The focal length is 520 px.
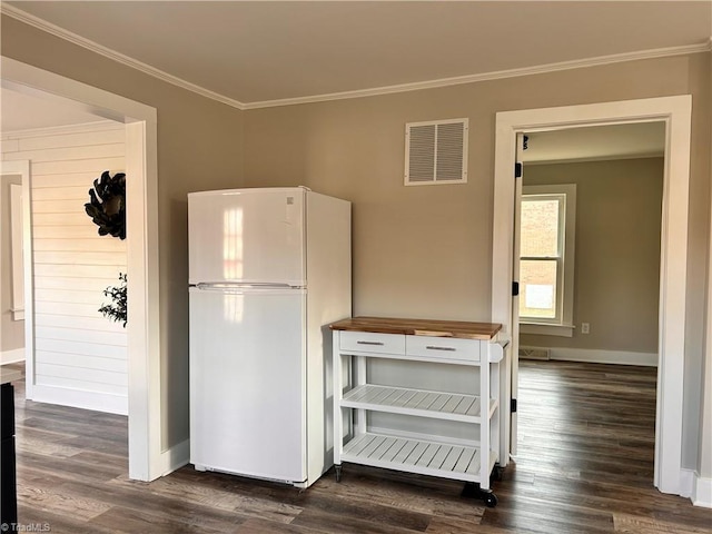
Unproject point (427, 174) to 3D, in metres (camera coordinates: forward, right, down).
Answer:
(3.21, 0.44, -0.57)

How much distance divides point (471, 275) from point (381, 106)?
1209 millimetres

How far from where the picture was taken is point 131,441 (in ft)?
9.86

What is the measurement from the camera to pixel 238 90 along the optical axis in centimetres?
335

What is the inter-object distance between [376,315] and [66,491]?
201 centimetres

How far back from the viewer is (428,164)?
320 cm

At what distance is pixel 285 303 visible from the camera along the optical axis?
110 inches

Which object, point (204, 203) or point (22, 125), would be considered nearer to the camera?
point (204, 203)

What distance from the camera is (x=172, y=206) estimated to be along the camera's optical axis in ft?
10.2

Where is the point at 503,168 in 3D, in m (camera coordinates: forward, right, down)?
(3.01, 0.85, -0.57)

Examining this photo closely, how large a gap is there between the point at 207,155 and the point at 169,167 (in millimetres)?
369

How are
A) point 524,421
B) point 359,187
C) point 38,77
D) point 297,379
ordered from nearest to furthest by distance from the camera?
1. point 38,77
2. point 297,379
3. point 359,187
4. point 524,421

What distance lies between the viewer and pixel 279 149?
3.62m

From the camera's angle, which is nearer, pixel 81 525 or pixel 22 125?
pixel 81 525

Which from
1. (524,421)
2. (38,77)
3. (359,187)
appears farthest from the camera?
(524,421)

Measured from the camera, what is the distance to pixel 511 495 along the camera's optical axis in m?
2.76

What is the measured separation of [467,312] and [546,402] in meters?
1.91

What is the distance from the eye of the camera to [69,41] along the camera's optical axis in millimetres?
2494

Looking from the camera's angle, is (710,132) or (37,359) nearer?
(710,132)

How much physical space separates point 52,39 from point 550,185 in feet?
17.3

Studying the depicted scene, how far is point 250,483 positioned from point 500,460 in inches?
57.3

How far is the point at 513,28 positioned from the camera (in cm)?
239

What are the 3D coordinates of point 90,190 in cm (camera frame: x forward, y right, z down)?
(420, -213, -61)
